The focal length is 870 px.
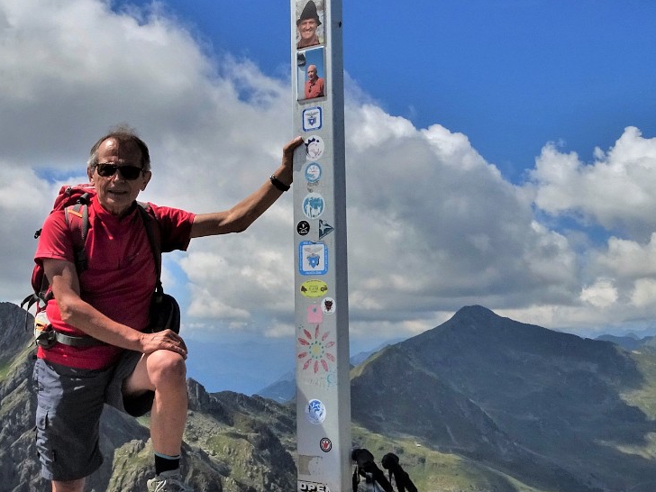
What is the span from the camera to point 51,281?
5702 mm

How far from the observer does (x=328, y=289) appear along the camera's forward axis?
634 cm

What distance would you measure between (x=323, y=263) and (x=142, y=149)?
1553mm

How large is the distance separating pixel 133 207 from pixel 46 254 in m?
0.76

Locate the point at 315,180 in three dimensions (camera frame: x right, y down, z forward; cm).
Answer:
(-10, -48, 637)

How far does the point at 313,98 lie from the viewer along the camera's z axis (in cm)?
643

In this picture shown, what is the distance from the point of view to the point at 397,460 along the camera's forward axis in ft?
21.6

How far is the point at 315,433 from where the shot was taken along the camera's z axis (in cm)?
637

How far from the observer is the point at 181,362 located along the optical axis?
556 cm

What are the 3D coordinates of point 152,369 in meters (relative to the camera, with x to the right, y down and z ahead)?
(-1.13, 0.79, 5.54)

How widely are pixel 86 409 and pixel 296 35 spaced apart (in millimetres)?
3176

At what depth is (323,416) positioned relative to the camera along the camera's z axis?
249 inches

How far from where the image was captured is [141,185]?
6.10 m

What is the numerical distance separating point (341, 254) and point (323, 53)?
58.9 inches

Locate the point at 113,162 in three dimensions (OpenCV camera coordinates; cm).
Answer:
(-150, -58, 593)

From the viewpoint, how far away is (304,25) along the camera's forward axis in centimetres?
655

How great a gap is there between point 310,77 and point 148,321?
2159 mm

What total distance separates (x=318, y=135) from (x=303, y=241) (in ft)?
2.60
